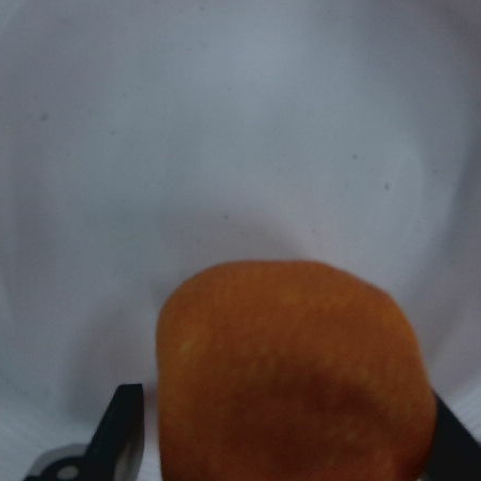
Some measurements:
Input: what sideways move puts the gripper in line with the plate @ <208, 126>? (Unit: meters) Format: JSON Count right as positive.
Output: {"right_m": -0.02}
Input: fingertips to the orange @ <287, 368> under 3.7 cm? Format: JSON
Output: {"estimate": false}
